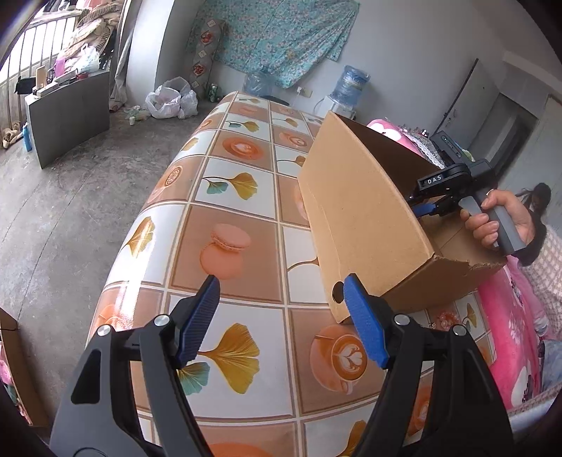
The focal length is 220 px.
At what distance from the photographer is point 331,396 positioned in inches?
5.10

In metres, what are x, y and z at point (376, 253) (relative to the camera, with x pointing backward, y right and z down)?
(-0.146, 0.068, 0.021)

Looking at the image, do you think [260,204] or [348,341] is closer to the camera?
[348,341]

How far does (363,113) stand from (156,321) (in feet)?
8.007

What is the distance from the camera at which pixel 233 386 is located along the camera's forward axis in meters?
0.115

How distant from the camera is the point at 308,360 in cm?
14.8

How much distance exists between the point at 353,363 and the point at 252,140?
35.0 cm

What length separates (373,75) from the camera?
1.661 metres

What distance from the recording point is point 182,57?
4.168ft

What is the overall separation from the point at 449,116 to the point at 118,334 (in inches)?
121.59

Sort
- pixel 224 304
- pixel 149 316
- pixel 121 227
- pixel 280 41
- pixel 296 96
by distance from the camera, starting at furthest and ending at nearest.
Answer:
pixel 296 96
pixel 280 41
pixel 121 227
pixel 224 304
pixel 149 316

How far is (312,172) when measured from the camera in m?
0.274

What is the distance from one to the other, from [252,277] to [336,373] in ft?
0.370

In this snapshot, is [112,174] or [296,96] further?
[296,96]

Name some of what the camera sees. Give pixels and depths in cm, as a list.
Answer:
- tile-patterned desk (228,197): 23.9 cm

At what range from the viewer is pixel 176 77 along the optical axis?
124.3 centimetres

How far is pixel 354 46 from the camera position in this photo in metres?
1.445

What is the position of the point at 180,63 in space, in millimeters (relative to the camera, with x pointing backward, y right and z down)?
(-1295, -869, -1353)
